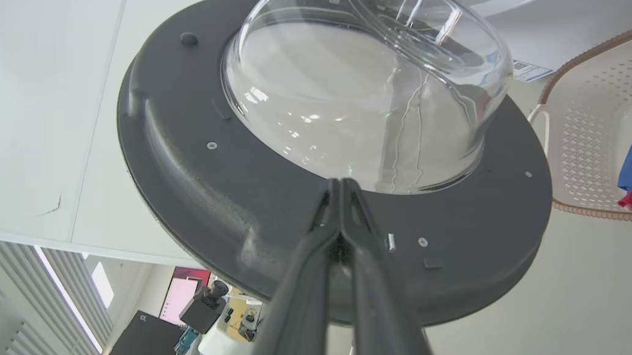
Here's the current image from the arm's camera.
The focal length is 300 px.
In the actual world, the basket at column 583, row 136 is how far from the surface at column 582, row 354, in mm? 376
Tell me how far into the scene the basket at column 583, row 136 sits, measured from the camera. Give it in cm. 48
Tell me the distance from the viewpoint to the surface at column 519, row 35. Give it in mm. 483
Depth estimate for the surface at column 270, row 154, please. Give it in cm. 23
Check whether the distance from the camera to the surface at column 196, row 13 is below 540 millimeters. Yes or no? Yes.
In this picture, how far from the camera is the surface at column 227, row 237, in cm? 20
